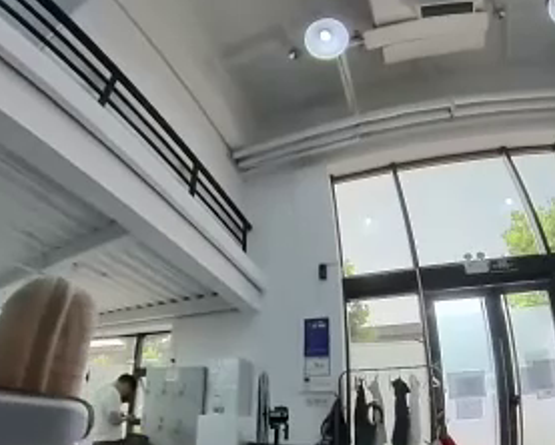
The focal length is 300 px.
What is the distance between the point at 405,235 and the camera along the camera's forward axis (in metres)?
4.12

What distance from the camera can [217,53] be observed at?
460.3 centimetres

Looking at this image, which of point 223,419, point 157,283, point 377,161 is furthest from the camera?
point 377,161

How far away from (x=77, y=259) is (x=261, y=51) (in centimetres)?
398.4

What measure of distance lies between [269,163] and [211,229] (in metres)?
2.29

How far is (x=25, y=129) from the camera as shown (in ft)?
5.00

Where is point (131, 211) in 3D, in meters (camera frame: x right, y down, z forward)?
(-1.128, -0.131, 2.243)

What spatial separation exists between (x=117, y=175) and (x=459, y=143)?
4.61m

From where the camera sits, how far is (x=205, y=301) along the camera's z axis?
13.646 ft

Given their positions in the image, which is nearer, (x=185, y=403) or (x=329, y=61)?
(x=185, y=403)

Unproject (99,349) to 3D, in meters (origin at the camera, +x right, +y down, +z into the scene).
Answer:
(-3.361, 2.256, 4.690)

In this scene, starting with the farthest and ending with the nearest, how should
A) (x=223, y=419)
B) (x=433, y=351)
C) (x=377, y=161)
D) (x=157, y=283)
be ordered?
(x=377, y=161)
(x=157, y=283)
(x=433, y=351)
(x=223, y=419)

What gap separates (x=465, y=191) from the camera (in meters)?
4.28

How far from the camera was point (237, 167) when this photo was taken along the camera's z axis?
510.5 centimetres

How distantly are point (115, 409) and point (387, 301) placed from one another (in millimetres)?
3449

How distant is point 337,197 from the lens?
4.83m

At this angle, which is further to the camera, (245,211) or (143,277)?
(245,211)

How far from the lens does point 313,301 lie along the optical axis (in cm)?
375.5

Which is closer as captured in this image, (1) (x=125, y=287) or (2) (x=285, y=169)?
(1) (x=125, y=287)

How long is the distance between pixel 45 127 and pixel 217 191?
245.5 cm

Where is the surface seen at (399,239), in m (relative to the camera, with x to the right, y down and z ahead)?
(1.651, 0.176, 4.114)

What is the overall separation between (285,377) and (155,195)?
2517 mm

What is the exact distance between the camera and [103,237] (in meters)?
2.62
